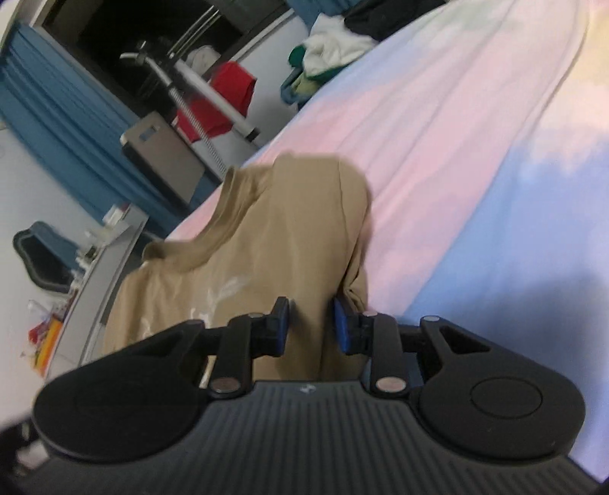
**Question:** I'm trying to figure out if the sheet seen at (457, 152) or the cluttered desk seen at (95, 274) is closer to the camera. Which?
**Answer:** the sheet

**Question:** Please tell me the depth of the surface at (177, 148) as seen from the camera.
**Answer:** about 102.0 cm

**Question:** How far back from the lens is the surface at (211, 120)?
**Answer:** about 111.2 cm

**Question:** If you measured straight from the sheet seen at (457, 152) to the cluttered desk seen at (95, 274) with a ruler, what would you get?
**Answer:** about 156.5 cm

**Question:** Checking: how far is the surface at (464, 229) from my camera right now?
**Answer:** about 11.5 cm

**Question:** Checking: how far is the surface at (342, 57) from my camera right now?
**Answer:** about 82.3 cm

